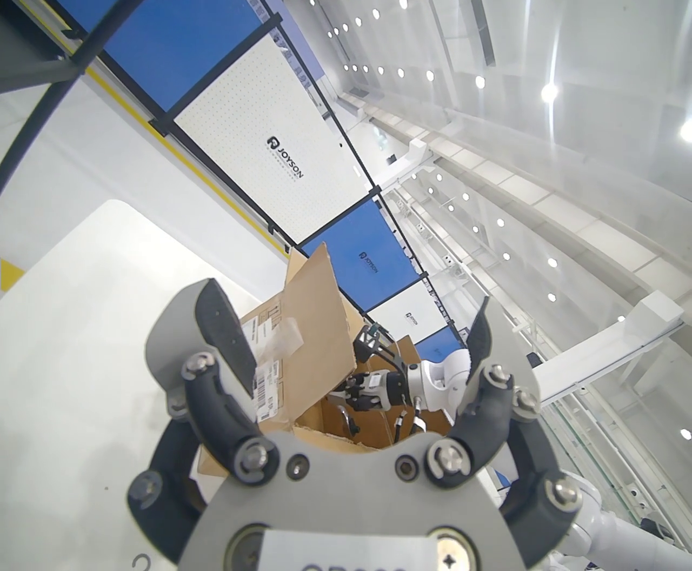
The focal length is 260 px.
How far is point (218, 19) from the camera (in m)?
1.559
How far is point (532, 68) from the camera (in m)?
4.502
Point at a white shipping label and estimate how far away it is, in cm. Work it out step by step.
Location: (265, 395)
Opposite edges: (265, 420), (266, 364)
Apparent span = √((266 - 265)² + (420 - 364)²) = 56 px
Actual span ≈ 7.3 cm
Distance = focal length × actual span / apparent span = 260 × 7.3 / 56 = 33.9 cm
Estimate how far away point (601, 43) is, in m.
3.304
